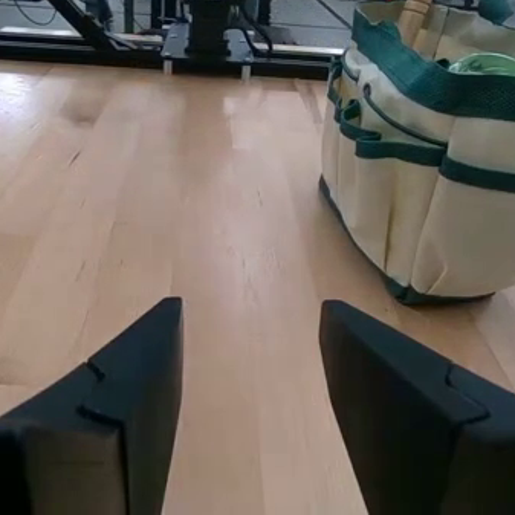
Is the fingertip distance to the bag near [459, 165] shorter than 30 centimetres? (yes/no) yes
